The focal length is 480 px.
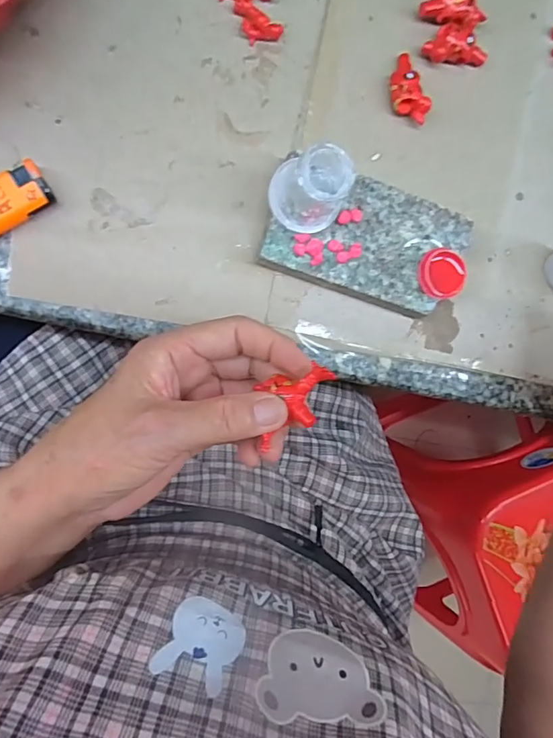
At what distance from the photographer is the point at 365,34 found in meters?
0.276

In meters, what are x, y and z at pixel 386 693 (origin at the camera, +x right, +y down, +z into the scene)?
(0.046, 0.136, 0.199)

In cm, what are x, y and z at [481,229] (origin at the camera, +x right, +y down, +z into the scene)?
(12.3, -8.3, 29.4)

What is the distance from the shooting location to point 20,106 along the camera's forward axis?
0.783 feet

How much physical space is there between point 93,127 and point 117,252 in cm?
6.6

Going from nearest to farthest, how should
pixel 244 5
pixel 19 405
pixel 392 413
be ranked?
pixel 244 5, pixel 19 405, pixel 392 413

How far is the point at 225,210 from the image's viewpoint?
26.7cm

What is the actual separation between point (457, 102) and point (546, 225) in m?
0.093

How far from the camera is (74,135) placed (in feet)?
0.814

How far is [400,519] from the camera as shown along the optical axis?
40.2 cm

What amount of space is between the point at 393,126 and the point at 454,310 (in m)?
0.113

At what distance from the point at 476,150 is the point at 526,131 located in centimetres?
3.5

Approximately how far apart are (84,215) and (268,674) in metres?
0.237

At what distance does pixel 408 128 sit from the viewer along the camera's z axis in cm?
28.3

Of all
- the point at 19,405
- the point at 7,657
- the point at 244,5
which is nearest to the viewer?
the point at 7,657

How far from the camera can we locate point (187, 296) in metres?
0.263

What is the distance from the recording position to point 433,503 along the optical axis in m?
0.692

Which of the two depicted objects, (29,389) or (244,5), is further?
(29,389)

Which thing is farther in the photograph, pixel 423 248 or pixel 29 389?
pixel 29 389

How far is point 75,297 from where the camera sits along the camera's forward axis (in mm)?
252

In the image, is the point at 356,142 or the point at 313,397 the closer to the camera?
the point at 356,142

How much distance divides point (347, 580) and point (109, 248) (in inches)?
10.37

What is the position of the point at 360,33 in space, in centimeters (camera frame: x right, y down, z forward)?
(4.7, -19.0, 27.5)
